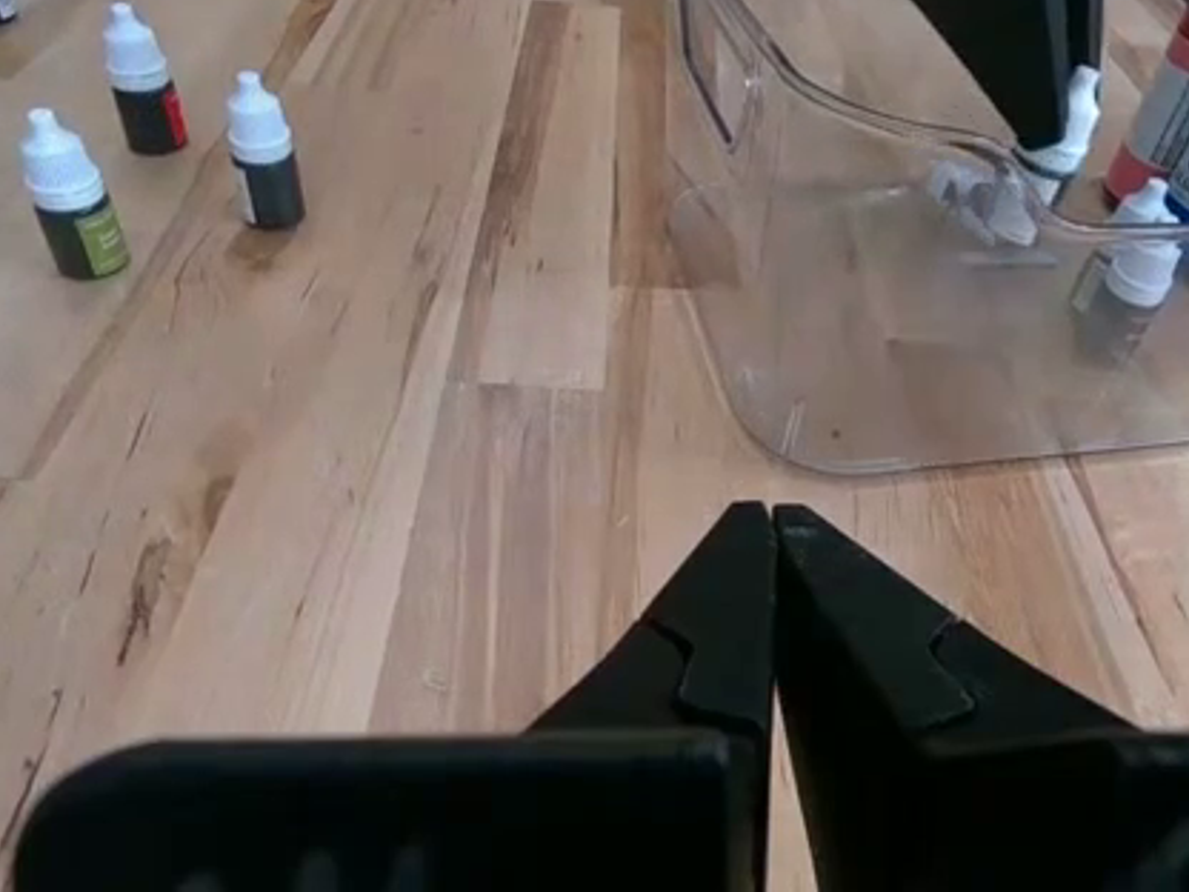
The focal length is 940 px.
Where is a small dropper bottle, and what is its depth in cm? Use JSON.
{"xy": [150, 110], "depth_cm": 31.5}
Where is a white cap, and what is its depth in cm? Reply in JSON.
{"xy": [61, 172], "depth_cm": 25.3}
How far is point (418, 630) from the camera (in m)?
0.201
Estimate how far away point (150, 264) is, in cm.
28.0
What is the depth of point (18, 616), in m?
0.192
